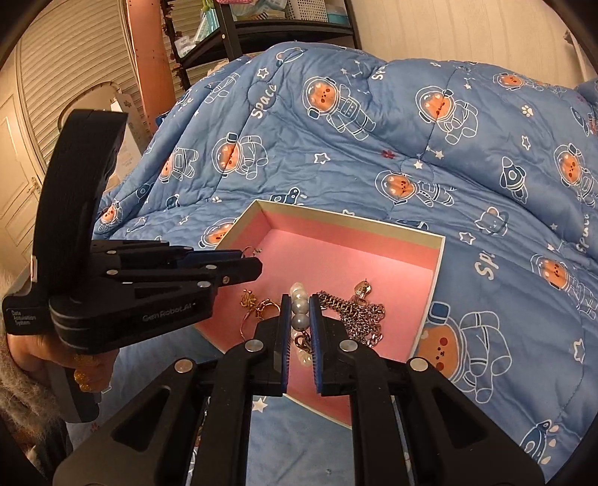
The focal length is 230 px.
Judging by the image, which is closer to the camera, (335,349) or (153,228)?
(335,349)

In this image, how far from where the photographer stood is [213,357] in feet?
0.627

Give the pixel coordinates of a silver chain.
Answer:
[355, 318]

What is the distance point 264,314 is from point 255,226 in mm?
103

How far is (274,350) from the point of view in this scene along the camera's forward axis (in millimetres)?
74

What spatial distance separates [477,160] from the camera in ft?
0.778

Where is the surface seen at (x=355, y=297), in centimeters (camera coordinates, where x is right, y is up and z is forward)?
(5.0, -5.0, 19.5)

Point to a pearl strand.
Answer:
(299, 305)

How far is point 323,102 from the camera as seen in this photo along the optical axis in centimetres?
32.9

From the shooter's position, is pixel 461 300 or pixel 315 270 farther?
pixel 315 270

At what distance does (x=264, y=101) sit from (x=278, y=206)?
0.239 m

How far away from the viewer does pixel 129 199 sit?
0.415 m

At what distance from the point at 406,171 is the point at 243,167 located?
0.274 m

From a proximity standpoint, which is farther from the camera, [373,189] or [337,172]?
[337,172]

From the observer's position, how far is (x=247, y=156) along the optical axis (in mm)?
377

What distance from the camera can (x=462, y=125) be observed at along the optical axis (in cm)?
23.7

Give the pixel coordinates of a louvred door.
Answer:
(75, 67)

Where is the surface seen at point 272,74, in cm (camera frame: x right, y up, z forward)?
(-4.7, 29.8, 33.1)

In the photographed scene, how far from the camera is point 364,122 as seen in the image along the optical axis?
1.055 feet

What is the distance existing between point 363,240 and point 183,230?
28.9 centimetres
